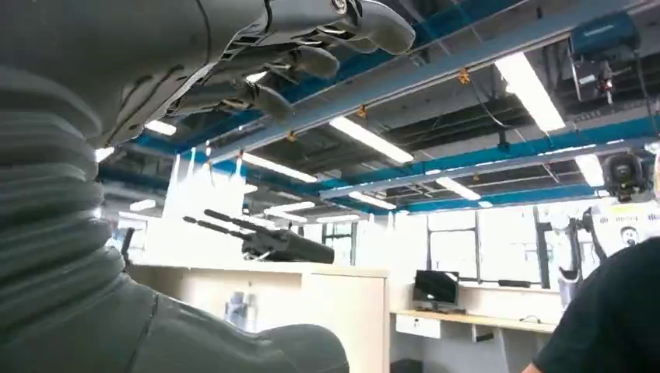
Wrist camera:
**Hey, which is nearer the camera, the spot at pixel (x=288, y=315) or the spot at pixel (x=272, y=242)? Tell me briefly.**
Pretty sure it's the spot at pixel (x=272, y=242).

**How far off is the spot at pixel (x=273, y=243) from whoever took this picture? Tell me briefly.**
Approximately 24.0 inches.

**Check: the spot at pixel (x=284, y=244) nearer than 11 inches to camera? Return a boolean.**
false

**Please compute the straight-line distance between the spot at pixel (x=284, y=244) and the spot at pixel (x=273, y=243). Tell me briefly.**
I'd say 0.9 inches.

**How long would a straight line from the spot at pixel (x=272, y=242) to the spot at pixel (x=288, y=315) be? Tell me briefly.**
Close to 7.7 inches.

